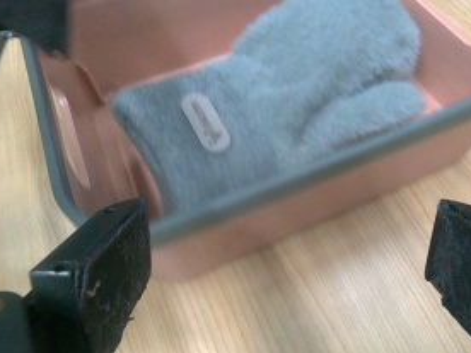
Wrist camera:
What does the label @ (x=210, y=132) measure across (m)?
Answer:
0.015m
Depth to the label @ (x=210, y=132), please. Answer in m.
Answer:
0.196m
